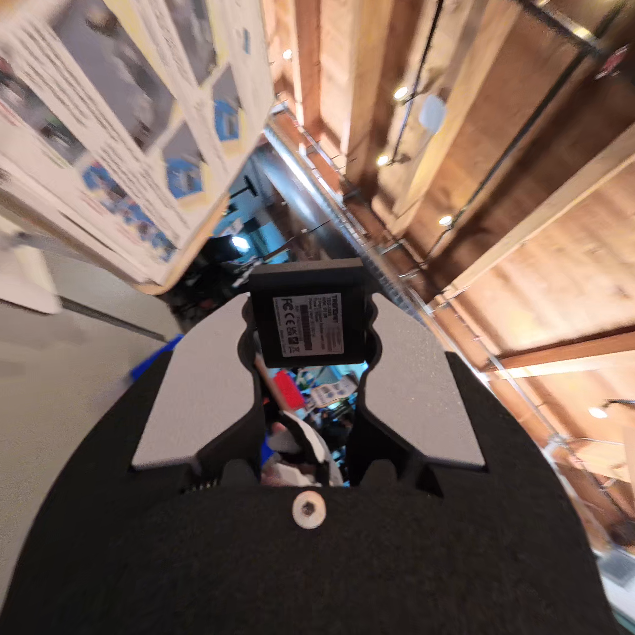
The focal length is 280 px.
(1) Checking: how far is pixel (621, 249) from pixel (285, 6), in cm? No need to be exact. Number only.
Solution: 518
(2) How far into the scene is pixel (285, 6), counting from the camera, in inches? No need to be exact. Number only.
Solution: 157
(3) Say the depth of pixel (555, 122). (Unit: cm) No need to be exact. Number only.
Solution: 208
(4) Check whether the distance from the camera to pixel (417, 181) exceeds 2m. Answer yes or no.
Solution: yes
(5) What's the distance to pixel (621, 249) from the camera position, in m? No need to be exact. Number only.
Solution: 2.16
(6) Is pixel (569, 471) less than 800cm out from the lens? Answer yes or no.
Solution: yes
